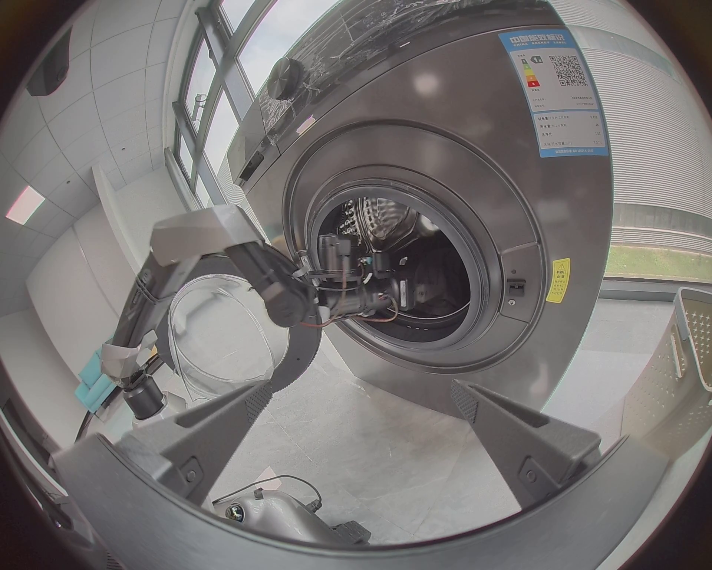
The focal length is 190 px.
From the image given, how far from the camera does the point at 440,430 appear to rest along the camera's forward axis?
460mm

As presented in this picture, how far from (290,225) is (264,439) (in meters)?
0.722

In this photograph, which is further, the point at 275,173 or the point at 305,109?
the point at 275,173

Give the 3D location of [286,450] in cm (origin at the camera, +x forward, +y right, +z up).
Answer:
(49.6, -23.0, -54.7)

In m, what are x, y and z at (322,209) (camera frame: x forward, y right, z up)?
(0.282, -0.052, 0.116)

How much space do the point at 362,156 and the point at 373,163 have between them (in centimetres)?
1.7

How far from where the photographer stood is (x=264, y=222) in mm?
348

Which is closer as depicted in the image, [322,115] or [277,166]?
[322,115]

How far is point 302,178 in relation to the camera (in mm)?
268

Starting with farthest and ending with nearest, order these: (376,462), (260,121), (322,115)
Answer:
(376,462) → (260,121) → (322,115)

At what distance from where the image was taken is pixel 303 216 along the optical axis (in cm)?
30.9

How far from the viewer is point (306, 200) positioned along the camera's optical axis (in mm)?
289

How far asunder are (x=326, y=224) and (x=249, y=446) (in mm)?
787

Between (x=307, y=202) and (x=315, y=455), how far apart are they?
0.691 m

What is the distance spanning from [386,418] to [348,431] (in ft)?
0.435

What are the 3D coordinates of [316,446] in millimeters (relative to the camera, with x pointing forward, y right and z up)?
(500, -128, -518)

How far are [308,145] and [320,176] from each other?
4.9cm

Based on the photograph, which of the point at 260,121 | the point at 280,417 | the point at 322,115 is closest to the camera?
the point at 322,115

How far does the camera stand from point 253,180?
29.5 cm

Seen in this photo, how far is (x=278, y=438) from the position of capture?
0.537m

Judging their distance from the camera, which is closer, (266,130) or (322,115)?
(322,115)

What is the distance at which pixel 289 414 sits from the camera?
626 millimetres

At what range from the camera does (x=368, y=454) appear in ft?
1.495
